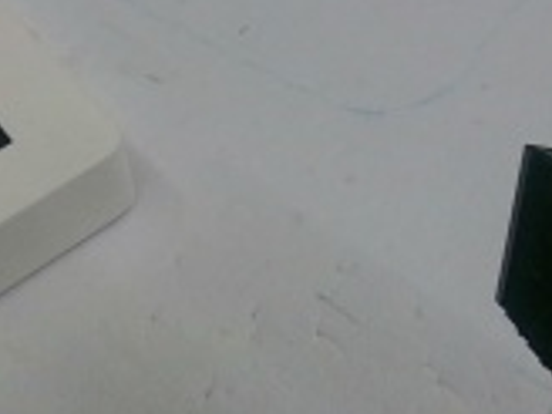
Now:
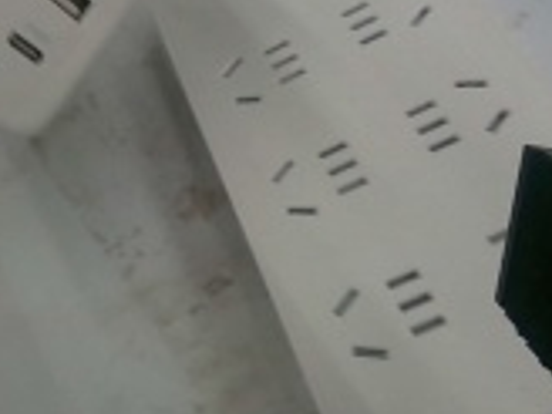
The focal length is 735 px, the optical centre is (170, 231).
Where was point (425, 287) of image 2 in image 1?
out of view
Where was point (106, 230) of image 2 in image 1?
out of view
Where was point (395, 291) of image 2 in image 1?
out of view
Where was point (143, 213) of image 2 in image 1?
out of view
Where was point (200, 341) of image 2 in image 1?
out of view
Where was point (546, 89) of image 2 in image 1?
out of view
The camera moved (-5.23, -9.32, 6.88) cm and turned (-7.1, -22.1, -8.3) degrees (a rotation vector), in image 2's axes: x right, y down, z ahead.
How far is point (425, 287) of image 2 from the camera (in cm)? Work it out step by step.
Match in image 1: out of view, so can't triangulate
Estimated depth ≈ 16.9 cm
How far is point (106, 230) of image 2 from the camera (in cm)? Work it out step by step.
Match in image 1: out of view, so can't triangulate
Estimated depth ≈ 24.6 cm
